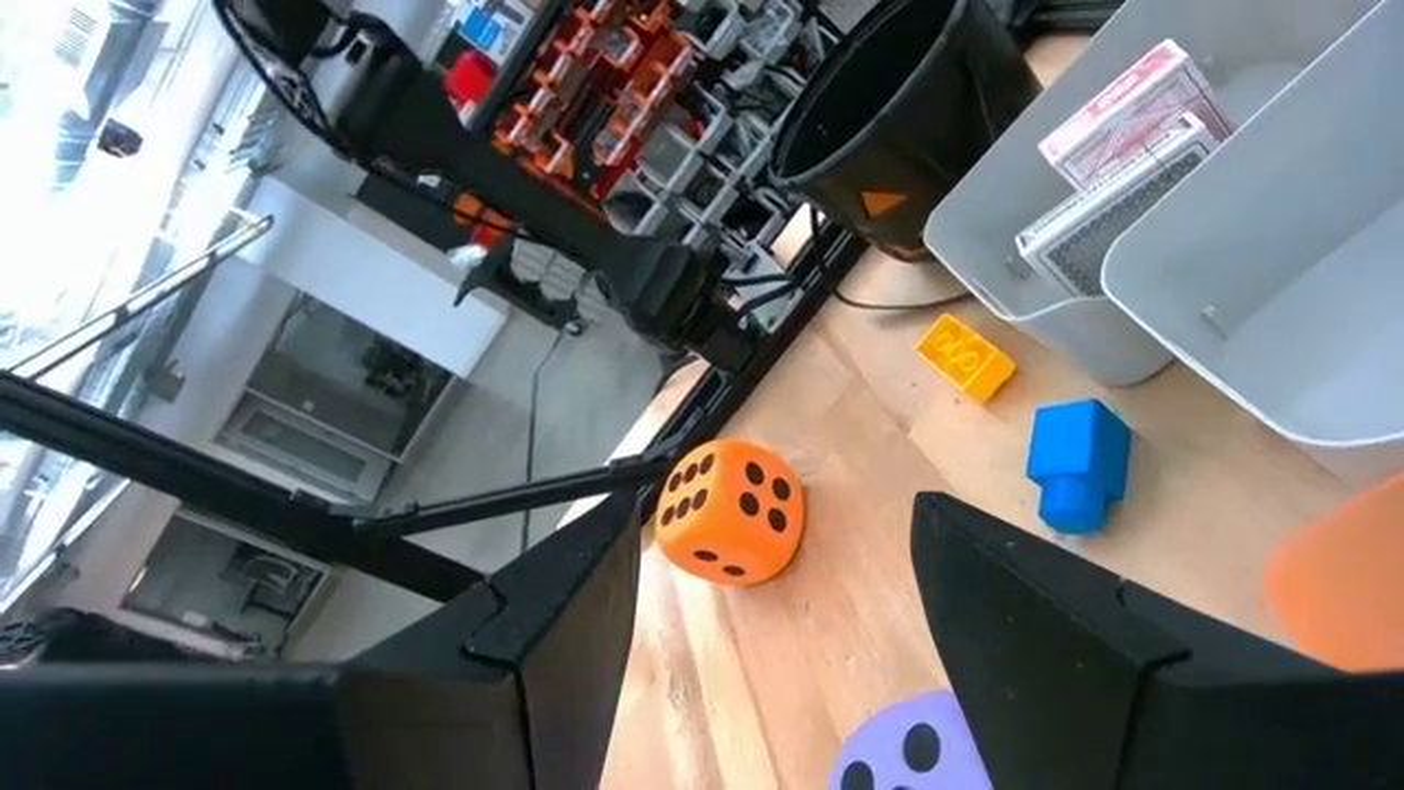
A gripper sweeps horizontally across the image from the right edge to the left edge. Which does it pass first, the blue block at [1080, 442] or the hollow orange cube at [729, 516]?
=> The blue block
If the blue block at [1080, 442] tows the hollow orange cube at [729, 516] behind it, which way is the pair heading in the image, left or right?
=> Right
Towing the hollow orange cube at [729, 516] and the blue block at [1080, 442] away from the lens together, is the hollow orange cube at [729, 516] the trailing one?
=> No
Subtracting the camera distance of the blue block at [1080, 442] from that of the hollow orange cube at [729, 516], is the result positive or negative?
=> Positive
